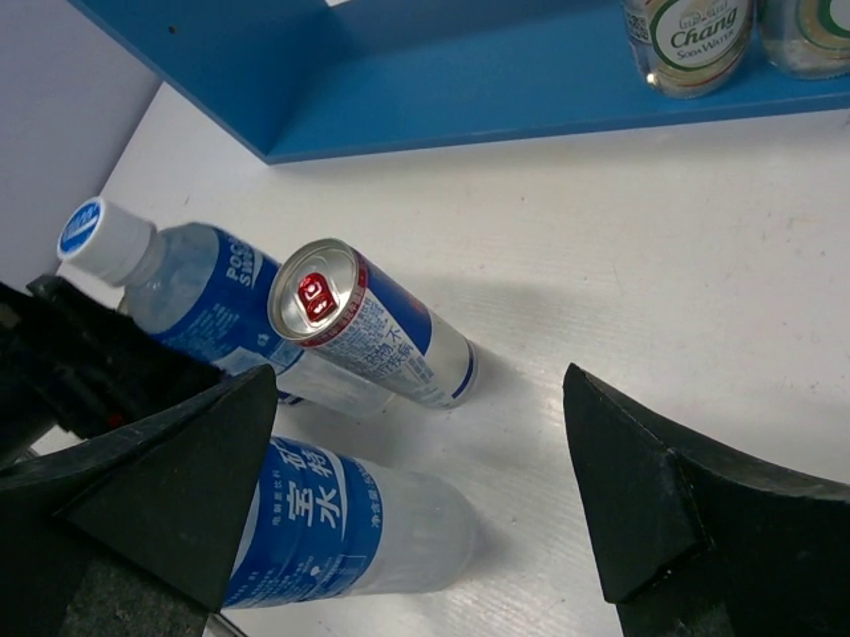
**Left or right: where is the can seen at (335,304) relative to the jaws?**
left

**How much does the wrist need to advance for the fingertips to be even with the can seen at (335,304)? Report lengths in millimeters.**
69 mm

